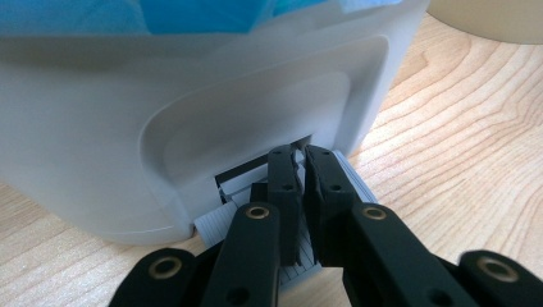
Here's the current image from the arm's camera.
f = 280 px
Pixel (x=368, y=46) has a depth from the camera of 3 inches.
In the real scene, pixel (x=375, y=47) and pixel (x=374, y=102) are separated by 1 inch, point to point.
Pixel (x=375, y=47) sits 3 inches from the camera.
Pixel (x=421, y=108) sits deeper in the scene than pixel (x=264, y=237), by 4 inches.
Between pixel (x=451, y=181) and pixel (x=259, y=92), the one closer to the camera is pixel (x=259, y=92).
